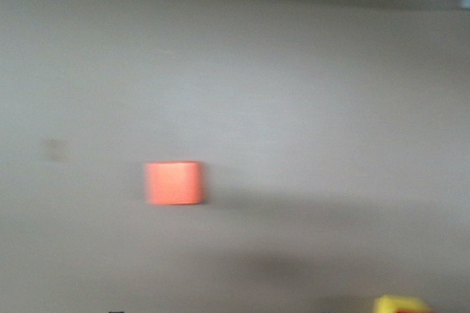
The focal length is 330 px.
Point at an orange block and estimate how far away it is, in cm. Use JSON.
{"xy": [172, 182], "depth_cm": 39.0}
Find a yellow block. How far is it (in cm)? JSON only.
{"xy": [388, 304], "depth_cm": 42.2}
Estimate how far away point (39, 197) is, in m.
0.45
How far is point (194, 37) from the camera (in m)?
0.41
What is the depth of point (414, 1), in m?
0.39
